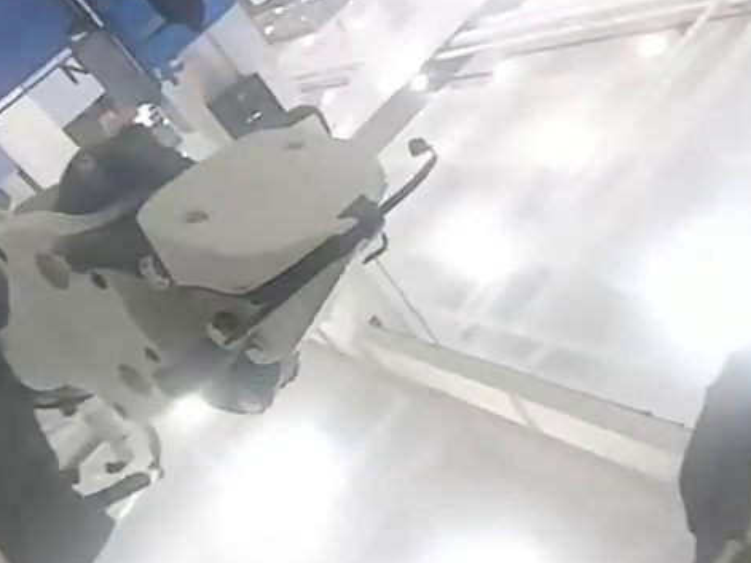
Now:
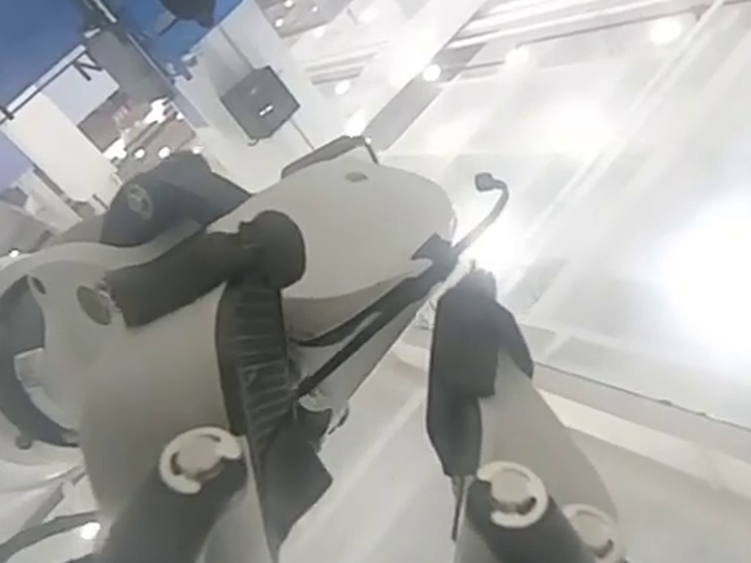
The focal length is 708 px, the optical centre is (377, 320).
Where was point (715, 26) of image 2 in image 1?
[700, 41]
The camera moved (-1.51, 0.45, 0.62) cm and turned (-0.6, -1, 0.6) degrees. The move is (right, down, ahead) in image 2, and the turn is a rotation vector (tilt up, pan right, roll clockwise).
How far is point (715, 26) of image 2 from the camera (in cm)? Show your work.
Same point in image 1: (700, 41)
Lens distortion: small
Without the rotation = (700, 41) rotated by (0.6, 1, -0.6) degrees = (713, 27)
Shift in x = 713 − 715 = -2 px, too small to triangulate
Estimated depth ≈ 428.2 cm
